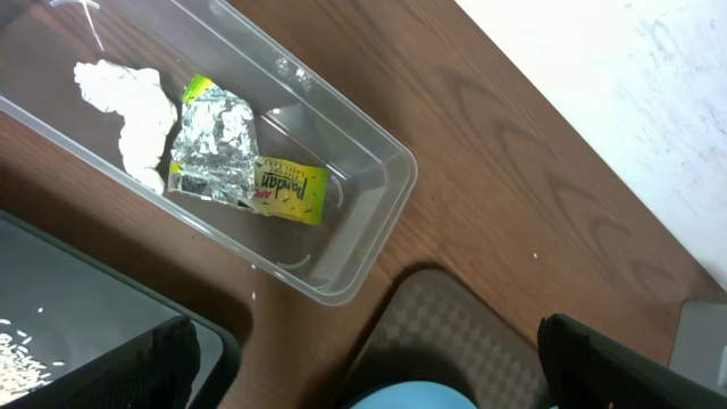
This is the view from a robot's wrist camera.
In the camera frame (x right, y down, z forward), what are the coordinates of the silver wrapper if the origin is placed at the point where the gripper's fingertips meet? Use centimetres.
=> -11.7, -8.3, 19.5
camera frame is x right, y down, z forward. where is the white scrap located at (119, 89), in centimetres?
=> -17.7, -8.3, 26.2
